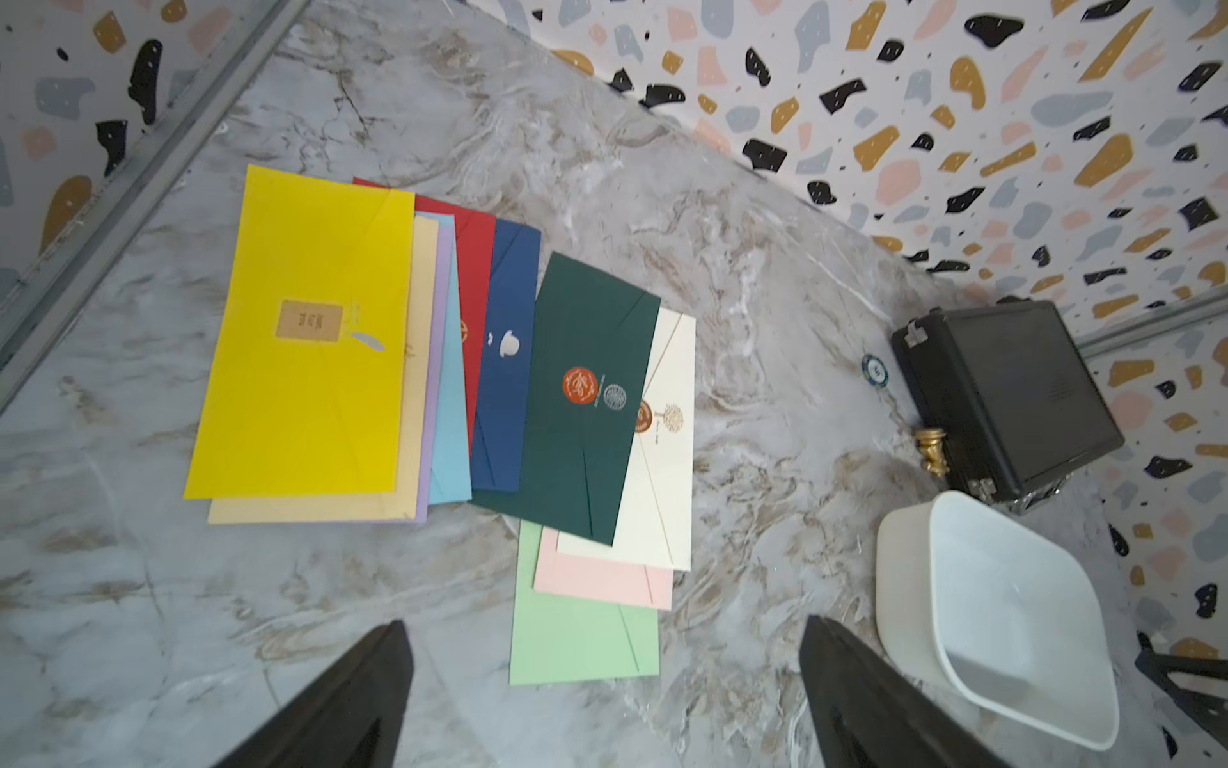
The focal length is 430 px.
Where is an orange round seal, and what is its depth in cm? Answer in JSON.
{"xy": [577, 379], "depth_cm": 36.1}
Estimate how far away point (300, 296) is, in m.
0.30
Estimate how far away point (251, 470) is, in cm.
25.5
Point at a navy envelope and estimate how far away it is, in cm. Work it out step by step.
Position in the image: (518, 241)
Edge pixels: (493, 489), (521, 224)
Size in pixels = sqrt((521 - 493)^2 + (489 - 224)^2) = 266 px
Real size ≈ 21.9 cm
Depth = focal length * real size / size in pixels = 430 * 21.9 / 266 = 35.4 cm
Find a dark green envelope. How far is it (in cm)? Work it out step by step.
Position in the image: (595, 324)
Edge pixels: (540, 524), (620, 280)
Size in pixels = sqrt((620 - 540)^2 + (524 - 280)^2) = 257 px
Real size ≈ 21.9 cm
Depth = focal length * real size / size in pixels = 430 * 21.9 / 257 = 36.6 cm
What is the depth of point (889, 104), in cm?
46.7
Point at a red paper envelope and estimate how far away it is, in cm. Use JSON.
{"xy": [475, 225], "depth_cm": 36.9}
